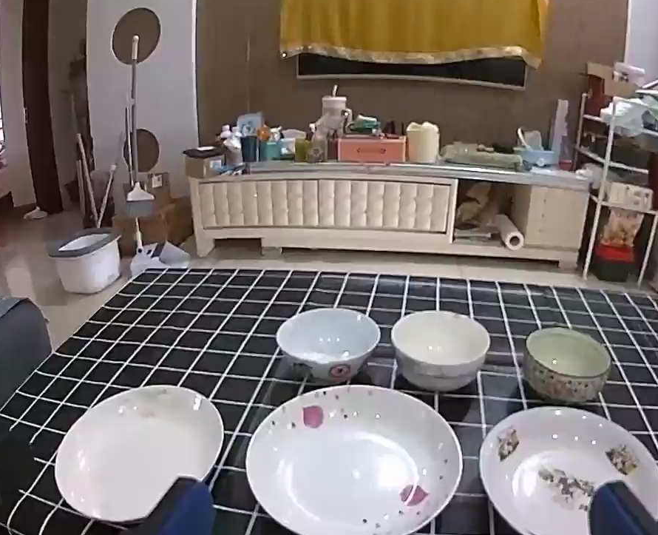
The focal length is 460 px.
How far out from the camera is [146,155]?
218.1 centimetres

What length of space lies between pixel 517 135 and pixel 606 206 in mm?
536

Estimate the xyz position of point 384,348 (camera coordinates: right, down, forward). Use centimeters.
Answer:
(6.8, 9.8, 54.4)

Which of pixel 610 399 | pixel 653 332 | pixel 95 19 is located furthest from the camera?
pixel 95 19

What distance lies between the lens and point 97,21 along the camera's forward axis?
1.921 metres

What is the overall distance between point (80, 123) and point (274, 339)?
3.368 m

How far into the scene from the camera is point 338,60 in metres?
1.850

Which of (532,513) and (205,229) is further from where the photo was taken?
(205,229)

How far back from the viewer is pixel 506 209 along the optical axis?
6.481ft

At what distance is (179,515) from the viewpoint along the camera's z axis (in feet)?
0.278

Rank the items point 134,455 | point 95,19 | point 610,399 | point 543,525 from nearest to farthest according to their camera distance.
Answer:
1. point 543,525
2. point 134,455
3. point 610,399
4. point 95,19

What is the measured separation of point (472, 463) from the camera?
36.1 centimetres

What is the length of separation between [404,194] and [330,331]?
4.358 ft

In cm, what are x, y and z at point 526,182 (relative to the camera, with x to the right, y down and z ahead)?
(76.8, -36.4, 166.4)

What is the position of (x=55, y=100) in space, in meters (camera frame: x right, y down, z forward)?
(-2.170, -1.397, 2.917)

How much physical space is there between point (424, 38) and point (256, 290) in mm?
1536

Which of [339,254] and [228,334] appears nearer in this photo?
[228,334]

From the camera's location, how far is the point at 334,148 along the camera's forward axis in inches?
68.40

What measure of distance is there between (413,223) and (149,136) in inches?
55.45

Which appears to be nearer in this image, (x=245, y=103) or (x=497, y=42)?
(x=497, y=42)

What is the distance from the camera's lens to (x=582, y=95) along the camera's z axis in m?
1.754

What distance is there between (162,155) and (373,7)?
122.6 cm

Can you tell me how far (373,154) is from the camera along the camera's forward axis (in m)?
1.711
